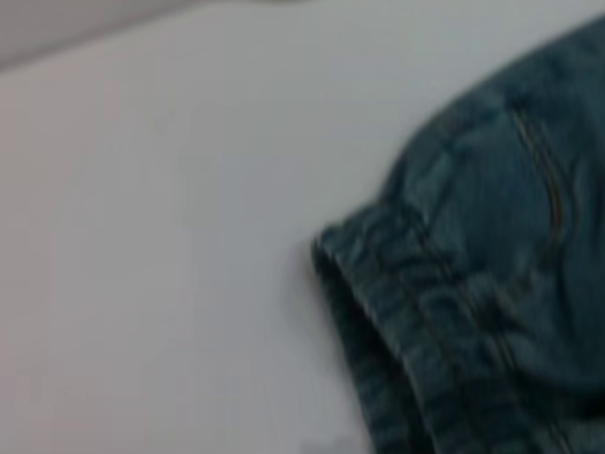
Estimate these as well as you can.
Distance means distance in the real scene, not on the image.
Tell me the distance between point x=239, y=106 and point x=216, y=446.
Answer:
~17.9 cm.
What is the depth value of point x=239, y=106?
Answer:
~38.4 cm.
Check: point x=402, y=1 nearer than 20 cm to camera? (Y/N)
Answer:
N.
